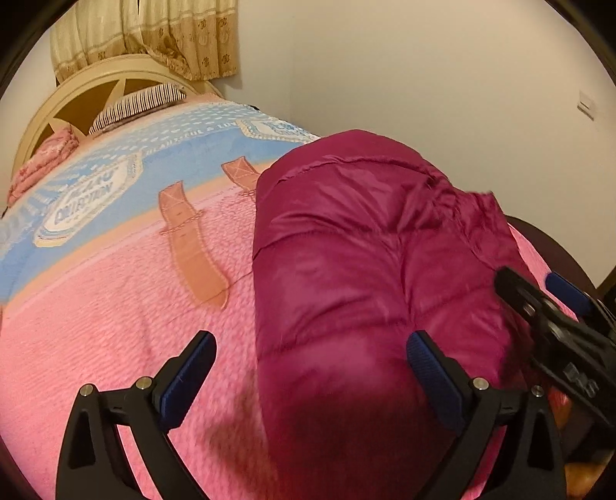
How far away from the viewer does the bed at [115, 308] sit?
The camera is separated from the bed at [115, 308] by 6.8 in.

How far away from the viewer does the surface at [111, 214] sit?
The camera is separated from the surface at [111, 214] by 11.2 in.

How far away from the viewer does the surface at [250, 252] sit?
The camera is separated from the surface at [250, 252] by 9.1 in.

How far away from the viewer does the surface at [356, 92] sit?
The camera is separated from the surface at [356, 92] by 43.6 in.

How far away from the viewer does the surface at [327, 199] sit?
The camera is separated from the surface at [327, 199] by 5.5 in.

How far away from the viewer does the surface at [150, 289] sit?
The camera is separated from the surface at [150, 289] by 7.6 in.

